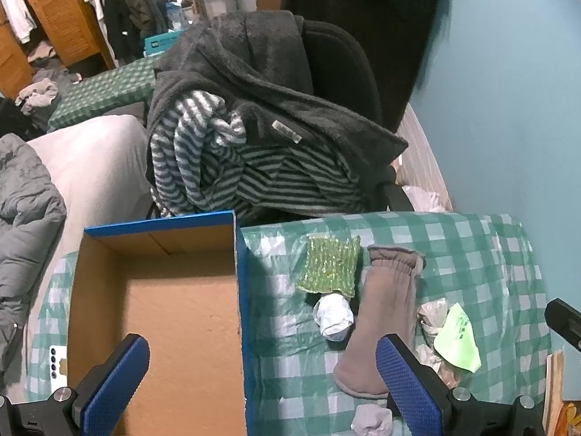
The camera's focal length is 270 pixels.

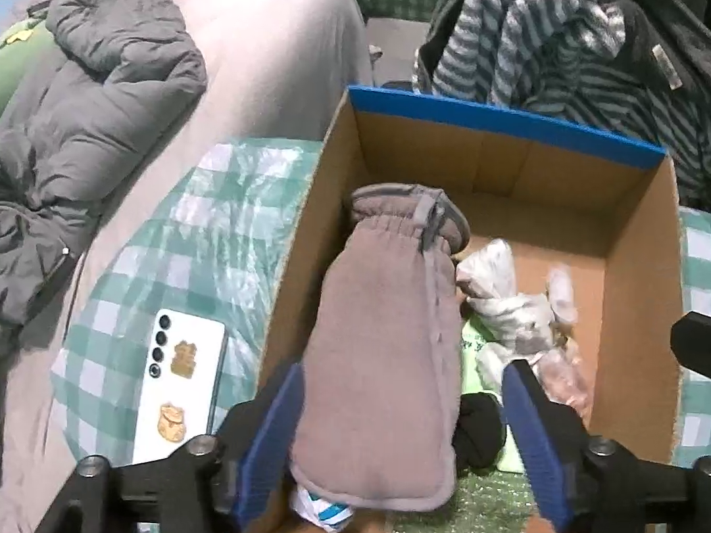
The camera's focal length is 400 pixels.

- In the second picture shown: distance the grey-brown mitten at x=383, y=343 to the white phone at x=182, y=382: 7.4 in.
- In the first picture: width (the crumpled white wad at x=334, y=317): 1.8 in.
